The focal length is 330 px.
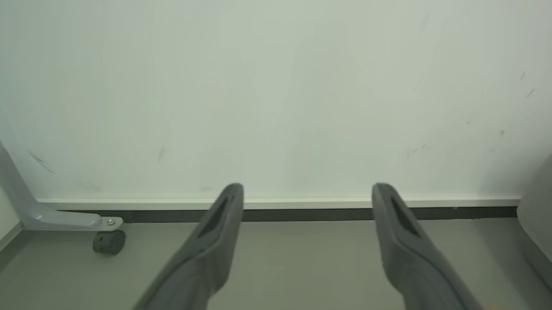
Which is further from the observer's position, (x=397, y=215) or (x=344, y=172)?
(x=344, y=172)

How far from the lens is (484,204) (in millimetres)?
761

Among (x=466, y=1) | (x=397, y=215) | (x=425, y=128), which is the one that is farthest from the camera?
(x=425, y=128)

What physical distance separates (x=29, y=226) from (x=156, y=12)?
517mm

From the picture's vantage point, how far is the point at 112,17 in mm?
602

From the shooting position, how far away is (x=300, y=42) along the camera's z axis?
61.3cm

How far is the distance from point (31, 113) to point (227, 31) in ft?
1.429

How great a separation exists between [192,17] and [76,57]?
233mm

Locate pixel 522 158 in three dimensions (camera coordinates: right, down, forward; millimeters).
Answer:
(592, 5, 710)

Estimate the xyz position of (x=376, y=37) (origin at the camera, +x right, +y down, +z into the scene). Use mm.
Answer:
(189, -221, 603)

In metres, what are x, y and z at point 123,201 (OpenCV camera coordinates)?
(-0.354, 0.109, 0.774)

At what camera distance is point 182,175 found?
75.0cm

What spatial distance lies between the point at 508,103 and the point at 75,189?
987mm

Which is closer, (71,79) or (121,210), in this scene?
(71,79)

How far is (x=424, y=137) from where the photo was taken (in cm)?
69.4

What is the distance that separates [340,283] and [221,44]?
0.527m

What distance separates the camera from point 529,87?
63.4cm

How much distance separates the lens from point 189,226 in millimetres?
790

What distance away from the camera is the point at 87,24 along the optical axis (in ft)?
1.997

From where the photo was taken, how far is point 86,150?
0.724 meters

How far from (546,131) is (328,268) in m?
0.592

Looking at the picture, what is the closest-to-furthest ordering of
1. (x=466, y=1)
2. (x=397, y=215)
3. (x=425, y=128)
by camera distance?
(x=397, y=215)
(x=466, y=1)
(x=425, y=128)

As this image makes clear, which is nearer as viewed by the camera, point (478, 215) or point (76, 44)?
point (76, 44)
